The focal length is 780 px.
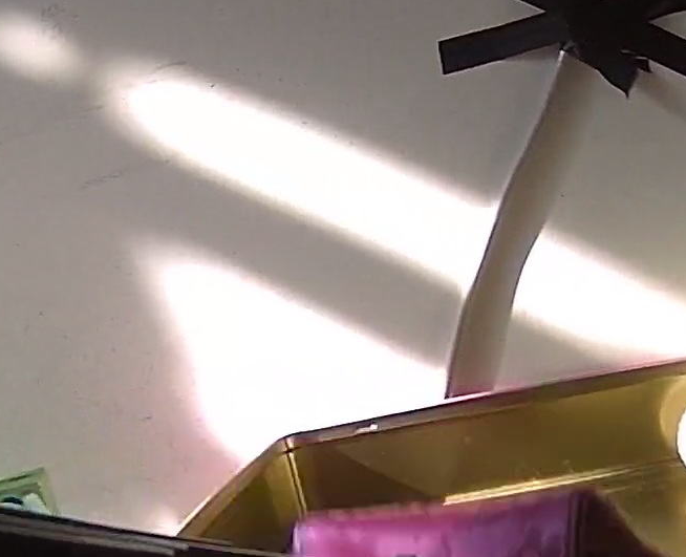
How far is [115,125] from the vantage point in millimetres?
447

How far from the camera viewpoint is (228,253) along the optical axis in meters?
0.440

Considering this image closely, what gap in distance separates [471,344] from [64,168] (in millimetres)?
268

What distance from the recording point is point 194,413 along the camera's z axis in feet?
1.508

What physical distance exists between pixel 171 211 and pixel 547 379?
0.232 m

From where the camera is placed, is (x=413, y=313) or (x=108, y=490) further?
(x=108, y=490)

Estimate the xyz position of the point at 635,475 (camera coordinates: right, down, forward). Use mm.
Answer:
(155, 105, 387)

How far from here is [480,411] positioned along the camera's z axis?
1.332 ft

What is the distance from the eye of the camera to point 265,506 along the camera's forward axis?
373mm

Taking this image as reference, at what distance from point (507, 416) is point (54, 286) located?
28.9 cm

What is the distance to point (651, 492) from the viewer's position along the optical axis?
36.6 cm

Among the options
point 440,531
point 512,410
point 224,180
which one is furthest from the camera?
point 224,180

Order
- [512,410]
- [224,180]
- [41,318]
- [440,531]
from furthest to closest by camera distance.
[41,318], [224,180], [512,410], [440,531]

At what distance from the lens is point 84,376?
0.476m

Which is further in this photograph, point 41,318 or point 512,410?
point 41,318

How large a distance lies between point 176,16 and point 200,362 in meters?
0.201

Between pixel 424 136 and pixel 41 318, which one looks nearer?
pixel 424 136

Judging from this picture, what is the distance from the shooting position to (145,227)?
0.451m

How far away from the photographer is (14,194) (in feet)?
1.547

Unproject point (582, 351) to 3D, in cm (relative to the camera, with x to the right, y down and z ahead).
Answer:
(12.7, 3.8, 39.9)

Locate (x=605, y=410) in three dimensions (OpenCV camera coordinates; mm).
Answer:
(138, 69, 392)

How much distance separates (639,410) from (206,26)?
321 millimetres

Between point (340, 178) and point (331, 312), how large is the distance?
0.073 meters
